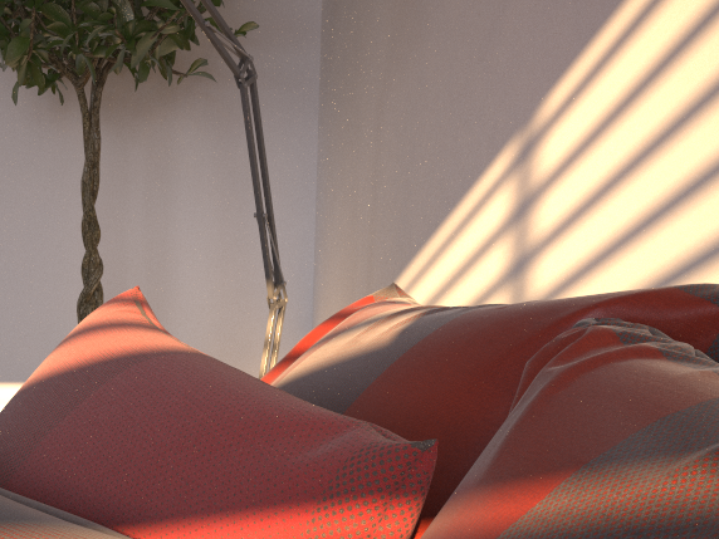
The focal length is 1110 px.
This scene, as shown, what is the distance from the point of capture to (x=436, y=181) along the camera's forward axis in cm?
179

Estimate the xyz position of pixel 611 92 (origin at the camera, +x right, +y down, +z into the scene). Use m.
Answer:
(0.26, -0.18, 1.17)

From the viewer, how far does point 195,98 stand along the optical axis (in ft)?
9.20

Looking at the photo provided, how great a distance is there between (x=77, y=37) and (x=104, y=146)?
59cm

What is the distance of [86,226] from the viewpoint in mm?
2401

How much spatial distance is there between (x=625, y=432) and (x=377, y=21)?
1812 mm

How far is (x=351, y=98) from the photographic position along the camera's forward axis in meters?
2.47

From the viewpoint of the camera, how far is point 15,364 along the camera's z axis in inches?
108

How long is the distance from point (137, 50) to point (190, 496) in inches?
65.4

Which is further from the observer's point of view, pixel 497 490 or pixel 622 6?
pixel 622 6

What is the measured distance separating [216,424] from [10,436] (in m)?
0.30

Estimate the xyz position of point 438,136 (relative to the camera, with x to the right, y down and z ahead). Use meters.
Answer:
(0.12, -0.21, 1.79)

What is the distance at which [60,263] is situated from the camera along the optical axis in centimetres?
276

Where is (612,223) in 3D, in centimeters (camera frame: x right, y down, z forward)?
(26, -5, 116)

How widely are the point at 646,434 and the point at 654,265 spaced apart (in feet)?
1.94

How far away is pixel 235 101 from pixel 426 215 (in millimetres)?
1117

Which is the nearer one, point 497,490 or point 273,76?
point 497,490

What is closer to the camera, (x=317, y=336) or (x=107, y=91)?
(x=317, y=336)

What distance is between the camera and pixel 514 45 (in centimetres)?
146

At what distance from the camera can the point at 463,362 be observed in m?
0.83

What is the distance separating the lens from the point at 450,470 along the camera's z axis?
2.54ft

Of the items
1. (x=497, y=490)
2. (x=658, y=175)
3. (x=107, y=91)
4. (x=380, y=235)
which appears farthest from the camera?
(x=107, y=91)

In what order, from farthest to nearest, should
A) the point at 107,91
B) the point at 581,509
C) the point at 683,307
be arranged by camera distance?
the point at 107,91 → the point at 683,307 → the point at 581,509
